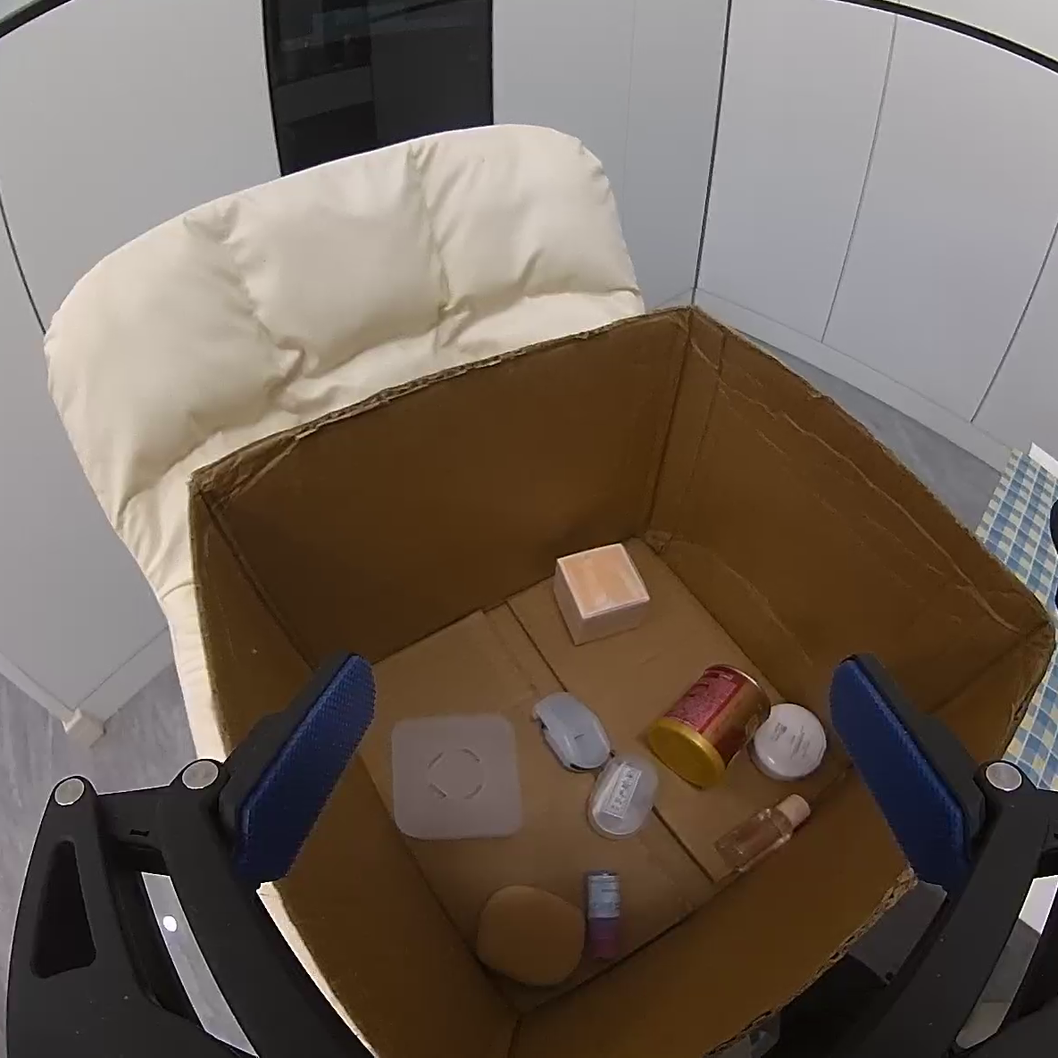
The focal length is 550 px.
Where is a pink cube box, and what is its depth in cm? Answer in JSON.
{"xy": [602, 590], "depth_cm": 37.0}
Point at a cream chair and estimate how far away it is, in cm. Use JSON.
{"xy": [337, 291], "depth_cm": 37.1}
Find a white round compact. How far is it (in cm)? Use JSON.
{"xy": [789, 742], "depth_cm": 33.3}
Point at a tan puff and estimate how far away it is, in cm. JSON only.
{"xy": [530, 938], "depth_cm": 23.9}
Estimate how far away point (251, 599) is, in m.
0.23
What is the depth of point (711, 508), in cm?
38.7
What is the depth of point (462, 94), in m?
0.67
